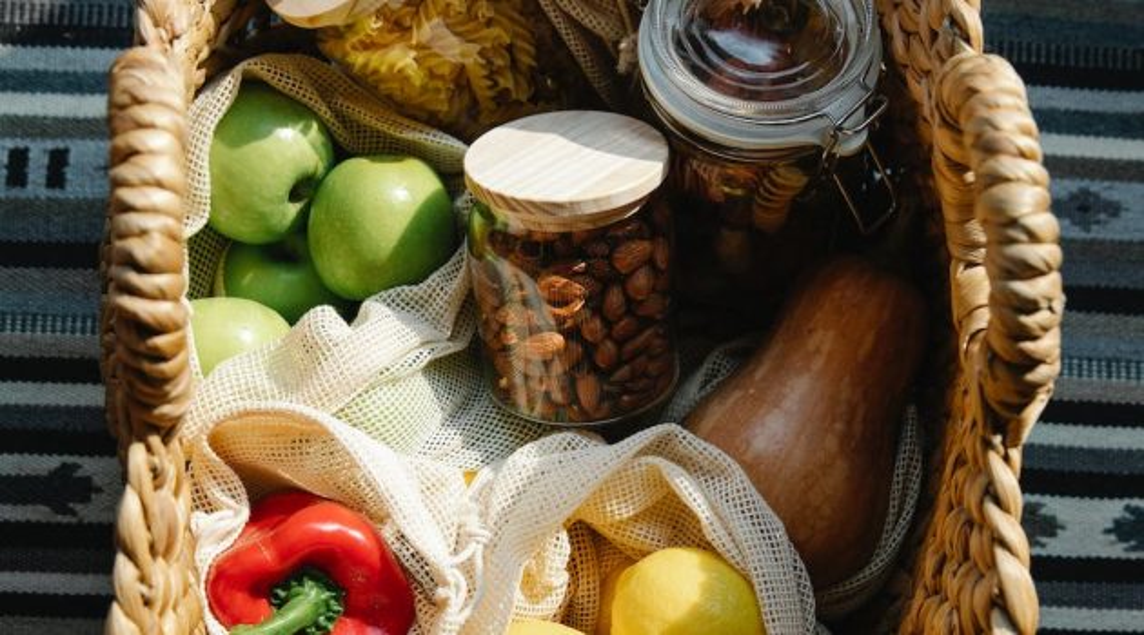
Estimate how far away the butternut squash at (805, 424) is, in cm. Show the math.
Opposite edges: (922, 297), (757, 491)
Actual span ≈ 15.7 cm
Span in the image = √((922 − 757)² + (491 − 297)²) = 255 px
Focal length ≈ 1310 px
Distance = focal length × actual span ÷ span in the image = 1310 × 15.7 ÷ 255 = 80.7 cm
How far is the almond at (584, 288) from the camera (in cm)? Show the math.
Opposite edges: (569, 289), (604, 289)
Actual span ≈ 2.1 cm
Span in the image = 604 − 569 = 35 px
Distance = focal length × actual span ÷ span in the image = 1310 × 2.1 ÷ 35 = 78.6 cm
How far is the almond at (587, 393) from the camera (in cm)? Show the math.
Opposite edges: (587, 374), (587, 412)
Actual span ≈ 2.4 cm
Span in the image = 412 − 374 = 38 px
Distance = focal length × actual span ÷ span in the image = 1310 × 2.4 ÷ 38 = 82.7 cm
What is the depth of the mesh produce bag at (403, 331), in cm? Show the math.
Opposite edges: (199, 96), (548, 432)
Actual span ≈ 30.4 cm
Span in the image = √((548 − 199)² + (432 − 96)²) = 484 px
Distance = focal length × actual span ÷ span in the image = 1310 × 30.4 ÷ 484 = 82.3 cm
